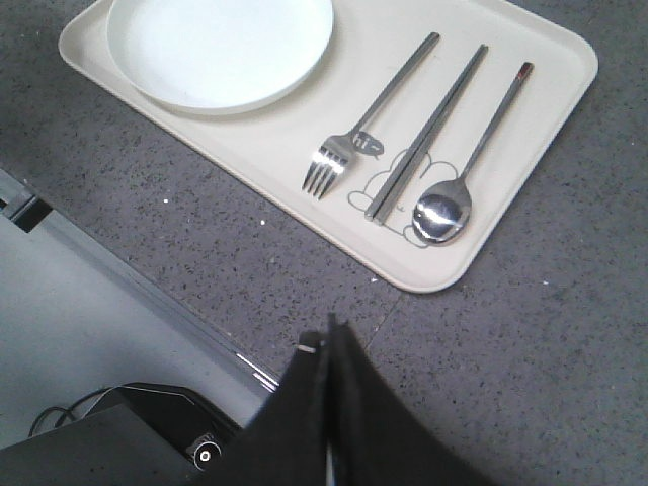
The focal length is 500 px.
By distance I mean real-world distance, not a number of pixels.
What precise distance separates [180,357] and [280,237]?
2.841 ft

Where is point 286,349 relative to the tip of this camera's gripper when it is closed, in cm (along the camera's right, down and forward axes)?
(-2.5, 4.3, 19.9)

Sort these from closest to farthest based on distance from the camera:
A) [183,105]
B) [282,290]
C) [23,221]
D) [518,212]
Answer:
[282,290]
[518,212]
[183,105]
[23,221]

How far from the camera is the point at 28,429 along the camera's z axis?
1.069m

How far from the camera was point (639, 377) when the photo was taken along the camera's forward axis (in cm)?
30.6

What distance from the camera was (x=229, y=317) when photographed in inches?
12.81

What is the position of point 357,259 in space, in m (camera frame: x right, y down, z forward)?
(0.024, 0.019, 0.330)

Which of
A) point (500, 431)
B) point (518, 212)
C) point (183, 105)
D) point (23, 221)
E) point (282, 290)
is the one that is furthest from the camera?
point (23, 221)

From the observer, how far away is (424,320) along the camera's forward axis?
323mm

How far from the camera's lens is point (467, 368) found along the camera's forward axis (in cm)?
31.0

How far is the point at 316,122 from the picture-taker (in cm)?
38.9

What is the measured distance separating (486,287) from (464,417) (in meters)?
0.085

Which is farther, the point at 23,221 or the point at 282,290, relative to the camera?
the point at 23,221

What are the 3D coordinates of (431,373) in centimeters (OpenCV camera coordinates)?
(6.8, 8.7, 30.8)

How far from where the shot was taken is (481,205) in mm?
356

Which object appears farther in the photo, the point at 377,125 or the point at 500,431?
the point at 377,125

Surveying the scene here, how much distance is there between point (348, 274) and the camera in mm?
337

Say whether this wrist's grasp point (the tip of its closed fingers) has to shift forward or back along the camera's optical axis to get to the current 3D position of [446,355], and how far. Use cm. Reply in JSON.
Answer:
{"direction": "forward", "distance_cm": 19.6}

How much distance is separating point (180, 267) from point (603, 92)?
353 millimetres

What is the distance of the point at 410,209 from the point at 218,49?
8.37 inches

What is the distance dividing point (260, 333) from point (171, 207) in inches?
4.53

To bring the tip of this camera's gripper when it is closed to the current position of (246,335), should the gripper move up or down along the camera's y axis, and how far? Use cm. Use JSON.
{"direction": "down", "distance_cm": 3.5}

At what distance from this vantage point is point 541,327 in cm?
32.0

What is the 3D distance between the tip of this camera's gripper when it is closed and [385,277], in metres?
0.212

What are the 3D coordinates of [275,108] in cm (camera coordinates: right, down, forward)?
(-3.6, -9.7, 39.5)

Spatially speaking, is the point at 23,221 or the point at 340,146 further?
the point at 23,221

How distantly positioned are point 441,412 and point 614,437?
0.326 feet
